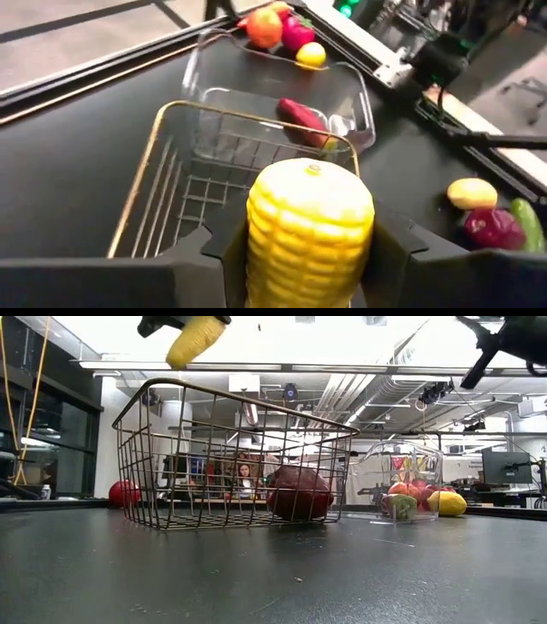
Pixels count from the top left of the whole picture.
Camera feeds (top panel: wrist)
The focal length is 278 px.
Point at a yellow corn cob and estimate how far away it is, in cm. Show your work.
Location: (309, 223)
Opposite edges: (249, 233), (372, 233)
Size in the image = 372 - 249 = 123 px
Real size: about 3.6 cm
Distance from the camera = focal length * real size / size in the image = 278 * 3.6 / 123 = 8.1 cm
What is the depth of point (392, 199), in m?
0.455
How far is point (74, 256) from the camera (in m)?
0.296
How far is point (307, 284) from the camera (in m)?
0.077
